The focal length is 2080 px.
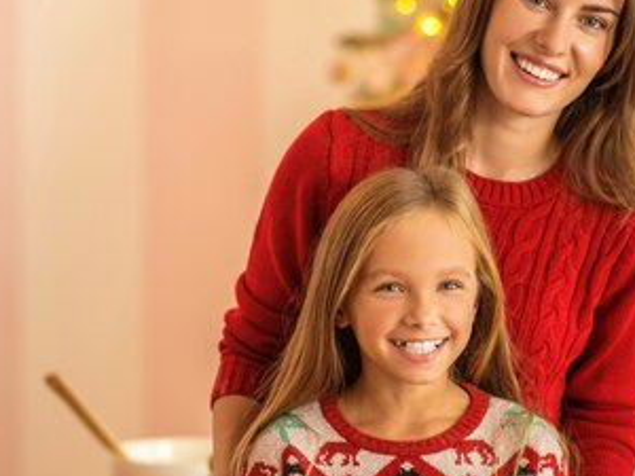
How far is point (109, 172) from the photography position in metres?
4.96

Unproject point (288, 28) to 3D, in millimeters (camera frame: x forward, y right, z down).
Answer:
(4832, -66, -486)

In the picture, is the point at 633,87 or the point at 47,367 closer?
the point at 633,87

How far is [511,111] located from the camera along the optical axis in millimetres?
2020

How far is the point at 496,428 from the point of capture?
72.7 inches

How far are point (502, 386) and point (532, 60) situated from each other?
0.31 metres

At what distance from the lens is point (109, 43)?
493cm

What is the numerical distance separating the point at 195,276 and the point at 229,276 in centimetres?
8

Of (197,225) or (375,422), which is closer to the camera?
(375,422)

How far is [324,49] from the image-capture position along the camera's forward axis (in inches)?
190

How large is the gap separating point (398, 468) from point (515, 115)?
409mm

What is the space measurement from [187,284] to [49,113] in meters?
0.53

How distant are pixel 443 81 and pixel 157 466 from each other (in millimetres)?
983

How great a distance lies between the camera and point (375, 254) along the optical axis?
184 cm

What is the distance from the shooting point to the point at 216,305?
194 inches

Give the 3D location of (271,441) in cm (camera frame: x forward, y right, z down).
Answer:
(185, -4, 18)

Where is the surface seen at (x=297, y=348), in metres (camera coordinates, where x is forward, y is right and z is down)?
(1.90, -0.02, 0.10)

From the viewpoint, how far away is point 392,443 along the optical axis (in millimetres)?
1821

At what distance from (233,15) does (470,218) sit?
3.04m

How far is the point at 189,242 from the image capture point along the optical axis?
495 centimetres

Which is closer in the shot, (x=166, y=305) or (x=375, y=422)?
(x=375, y=422)
